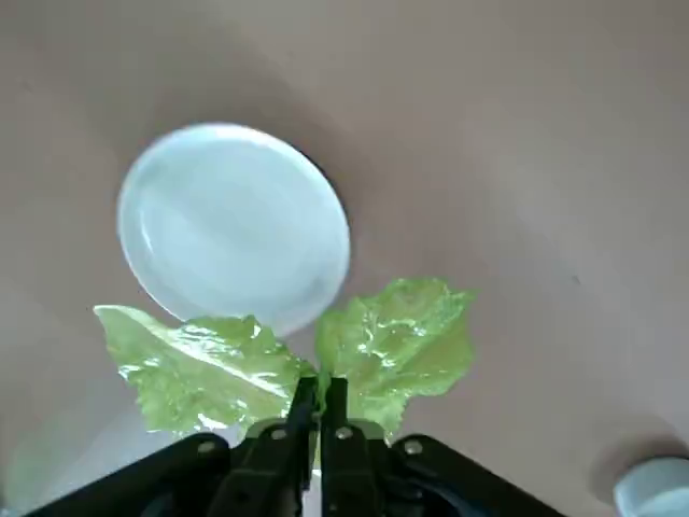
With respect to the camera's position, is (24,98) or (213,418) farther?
(24,98)

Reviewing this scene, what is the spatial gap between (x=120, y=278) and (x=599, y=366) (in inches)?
18.17

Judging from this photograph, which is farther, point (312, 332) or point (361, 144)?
point (312, 332)

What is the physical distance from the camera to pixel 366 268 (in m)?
0.365

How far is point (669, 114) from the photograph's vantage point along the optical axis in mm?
303

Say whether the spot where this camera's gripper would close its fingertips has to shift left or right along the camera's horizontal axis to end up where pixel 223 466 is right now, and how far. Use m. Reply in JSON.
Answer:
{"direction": "left", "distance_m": 0.022}

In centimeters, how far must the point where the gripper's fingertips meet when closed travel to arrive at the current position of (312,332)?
24.1

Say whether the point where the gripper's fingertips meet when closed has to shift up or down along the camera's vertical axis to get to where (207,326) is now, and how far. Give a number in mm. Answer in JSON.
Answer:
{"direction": "up", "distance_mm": 27}

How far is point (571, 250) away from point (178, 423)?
329 mm

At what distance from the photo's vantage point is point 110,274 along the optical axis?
14.72 inches

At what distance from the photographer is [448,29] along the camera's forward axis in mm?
283

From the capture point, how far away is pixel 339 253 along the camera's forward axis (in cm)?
33.9

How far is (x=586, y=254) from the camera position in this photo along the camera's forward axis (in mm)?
354

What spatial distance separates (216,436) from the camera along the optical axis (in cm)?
10.7

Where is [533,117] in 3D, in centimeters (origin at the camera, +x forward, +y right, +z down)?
(30.6, 13.8, -10.8)

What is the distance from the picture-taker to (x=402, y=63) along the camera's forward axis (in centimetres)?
29.3

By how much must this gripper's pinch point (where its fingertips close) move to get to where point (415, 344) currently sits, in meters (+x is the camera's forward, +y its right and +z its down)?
(0.008, 0.035, -0.019)

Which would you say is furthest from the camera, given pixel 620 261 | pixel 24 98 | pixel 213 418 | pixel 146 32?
pixel 620 261

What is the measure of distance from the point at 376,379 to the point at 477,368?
11.15 inches

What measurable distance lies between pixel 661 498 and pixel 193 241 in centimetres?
52.8

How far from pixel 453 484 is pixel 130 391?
1.433 feet

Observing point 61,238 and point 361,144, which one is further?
point 61,238

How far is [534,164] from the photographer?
322mm

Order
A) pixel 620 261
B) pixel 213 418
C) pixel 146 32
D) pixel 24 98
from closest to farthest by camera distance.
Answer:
1. pixel 213 418
2. pixel 146 32
3. pixel 24 98
4. pixel 620 261

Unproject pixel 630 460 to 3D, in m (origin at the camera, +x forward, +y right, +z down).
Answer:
(0.462, 0.317, 0.219)

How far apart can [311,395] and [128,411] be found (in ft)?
1.325

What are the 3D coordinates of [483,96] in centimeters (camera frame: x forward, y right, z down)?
(30.1, 10.0, -12.2)
